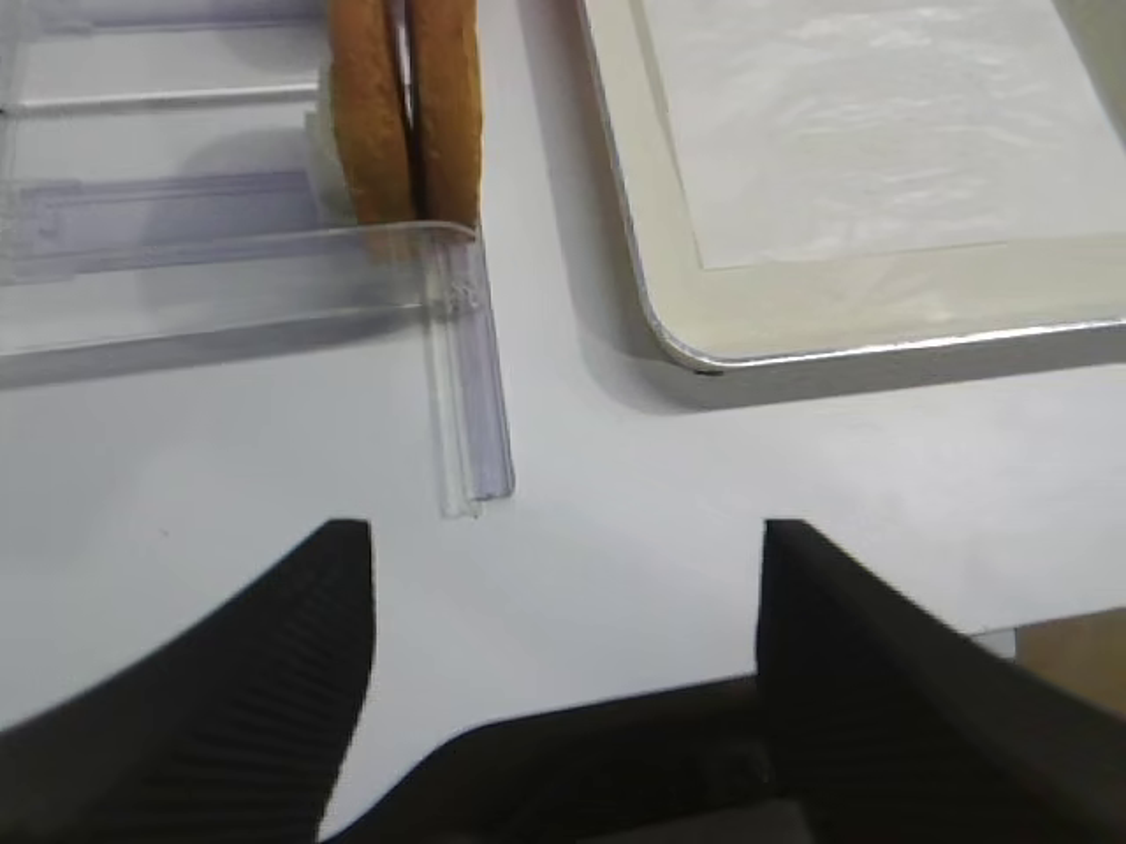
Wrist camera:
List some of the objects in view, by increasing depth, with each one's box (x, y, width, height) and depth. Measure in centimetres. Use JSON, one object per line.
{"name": "brown bread slice", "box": [329, 0, 90, 225], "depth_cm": 24.2}
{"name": "brown bread slice", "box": [408, 0, 76, 229], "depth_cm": 24.4}
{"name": "metal tray", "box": [579, 0, 547, 371], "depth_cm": 33.2}
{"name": "white paper sheet", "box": [644, 0, 482, 269], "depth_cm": 37.3}

